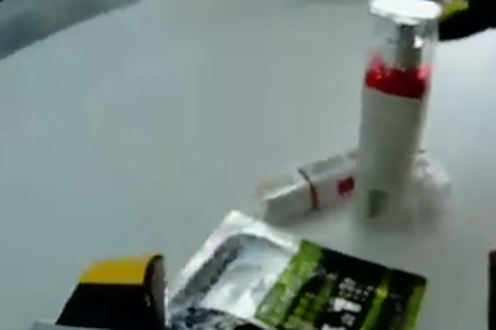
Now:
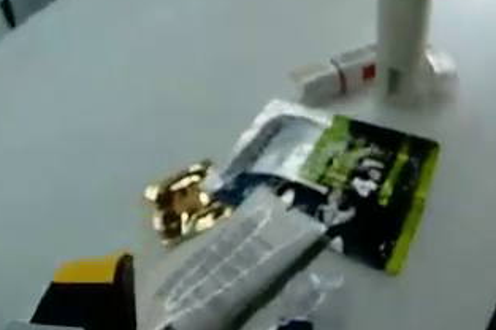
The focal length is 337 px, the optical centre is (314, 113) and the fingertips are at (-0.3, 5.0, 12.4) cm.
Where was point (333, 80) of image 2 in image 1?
[303, 195]
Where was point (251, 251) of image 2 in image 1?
out of view
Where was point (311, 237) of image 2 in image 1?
out of view
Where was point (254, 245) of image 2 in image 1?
out of view
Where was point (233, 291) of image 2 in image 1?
out of view
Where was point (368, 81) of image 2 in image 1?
[345, 195]
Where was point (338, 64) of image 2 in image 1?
[308, 176]
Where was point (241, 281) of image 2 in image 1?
out of view
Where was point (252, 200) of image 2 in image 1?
out of view
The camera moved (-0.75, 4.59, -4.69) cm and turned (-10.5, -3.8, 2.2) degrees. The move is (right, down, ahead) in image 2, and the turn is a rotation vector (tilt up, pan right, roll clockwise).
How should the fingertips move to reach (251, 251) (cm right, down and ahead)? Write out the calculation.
Same point in image 1: out of view, so can't triangulate
Depth by eye: about 19.2 cm
Right of the camera: about -3.9 cm
Down from the camera: about 8.4 cm
Offset = (right, down, depth) - fingertips = (-3.9, 8.4, 19.2) - (-0.3, 5.0, 12.4) = (-3.6, 3.4, 6.8) cm
Is that point where the fingertips would close? no
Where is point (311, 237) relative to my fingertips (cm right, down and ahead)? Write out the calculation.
Same point in image 1: out of view, so can't triangulate
Depth by eye: about 20.4 cm
Right of the camera: about -0.2 cm
Down from the camera: about 7.8 cm
Offset = (right, down, depth) - fingertips = (-0.2, 7.8, 20.4) - (-0.3, 5.0, 12.4) = (0.1, 2.8, 8.0) cm
Is that point where the fingertips would close? no
